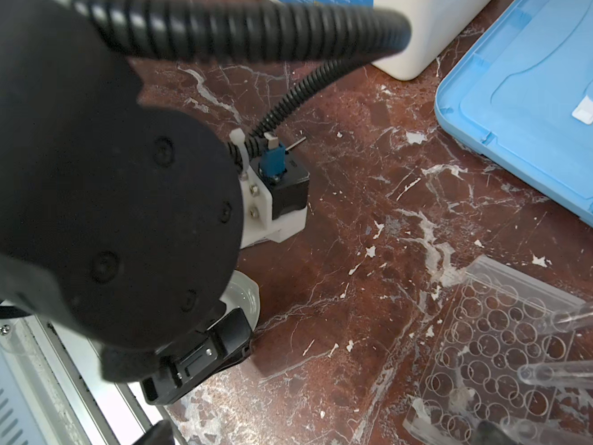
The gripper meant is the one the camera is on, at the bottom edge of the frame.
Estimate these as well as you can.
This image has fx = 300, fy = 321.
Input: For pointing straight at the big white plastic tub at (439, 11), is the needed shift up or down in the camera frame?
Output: up
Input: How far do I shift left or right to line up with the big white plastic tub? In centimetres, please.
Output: right by 11.0
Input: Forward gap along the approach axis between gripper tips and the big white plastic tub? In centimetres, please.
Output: 26.8
